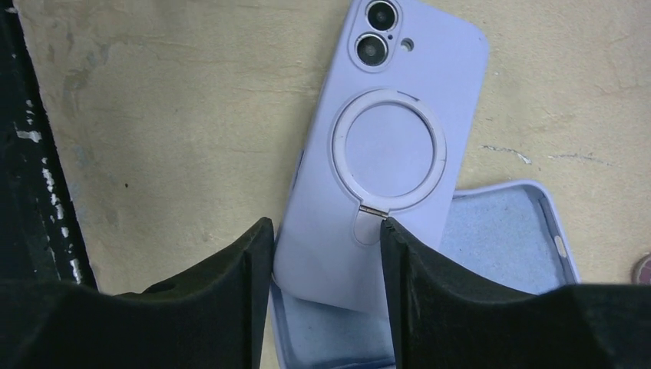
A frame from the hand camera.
Q: Let me know the depth of the empty case seen at (499, 237).
A: The empty case seen at (499, 237) sits 17.6 centimetres from the camera.
Q: How far are point (130, 163) and the empty case seen at (499, 237) from each other?
A: Measured in 3D, the distance from point (130, 163) to the empty case seen at (499, 237) is 20.0 centimetres.
Q: What is the distance between the camera and point (75, 217)?
A: Along the camera's viewing axis, point (75, 217) is 17.5 centimetres out.
Q: Please tell me the depth of point (32, 273) as seen from the camera.
A: The z-distance from the camera to point (32, 273) is 17.1 centimetres.
Q: Which is the closer of the two, point (386, 141) or point (215, 84)?
A: Between point (386, 141) and point (215, 84), the one closer to the camera is point (386, 141).
Q: How far does the camera sit from point (301, 59)?
A: Judging by eye, point (301, 59) is 17.6 centimetres from the camera.
Q: Point (311, 340) is how far from the camera?
A: The estimated depth of point (311, 340) from the camera is 17.6 centimetres.
